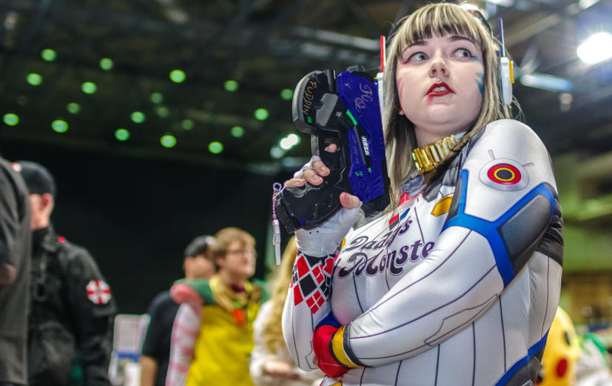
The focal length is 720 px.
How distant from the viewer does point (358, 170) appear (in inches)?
53.3

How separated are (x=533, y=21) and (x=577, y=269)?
9.09 meters

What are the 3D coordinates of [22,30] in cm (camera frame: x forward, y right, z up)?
(1044, -408, 235)

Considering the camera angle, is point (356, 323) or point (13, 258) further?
point (13, 258)

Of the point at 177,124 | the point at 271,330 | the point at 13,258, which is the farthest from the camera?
the point at 177,124

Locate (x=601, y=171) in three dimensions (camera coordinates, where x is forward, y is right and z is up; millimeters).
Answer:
(16207, 6734, 489)

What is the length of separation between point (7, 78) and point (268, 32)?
4.49 meters

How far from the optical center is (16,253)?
2.11 m

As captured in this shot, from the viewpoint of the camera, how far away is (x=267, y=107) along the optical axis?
12417 mm

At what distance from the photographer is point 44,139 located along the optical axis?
13674 millimetres

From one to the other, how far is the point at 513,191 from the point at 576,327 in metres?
14.8

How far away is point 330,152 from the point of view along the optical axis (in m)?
1.34

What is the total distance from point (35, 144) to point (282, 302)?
1109 centimetres

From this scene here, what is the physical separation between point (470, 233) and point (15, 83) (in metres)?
11.4

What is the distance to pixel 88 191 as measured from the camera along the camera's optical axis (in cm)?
1375

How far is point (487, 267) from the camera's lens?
115 cm

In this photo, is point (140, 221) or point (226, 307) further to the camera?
point (140, 221)

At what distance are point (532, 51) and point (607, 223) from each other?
1006cm

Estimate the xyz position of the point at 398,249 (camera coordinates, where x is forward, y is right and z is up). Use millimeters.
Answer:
(1327, 171, -104)

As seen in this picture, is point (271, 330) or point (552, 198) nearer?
point (552, 198)

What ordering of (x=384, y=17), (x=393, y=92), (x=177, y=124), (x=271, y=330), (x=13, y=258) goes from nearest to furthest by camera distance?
1. (x=393, y=92)
2. (x=13, y=258)
3. (x=271, y=330)
4. (x=384, y=17)
5. (x=177, y=124)

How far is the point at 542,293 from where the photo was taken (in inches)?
49.4

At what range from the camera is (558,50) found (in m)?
10.9
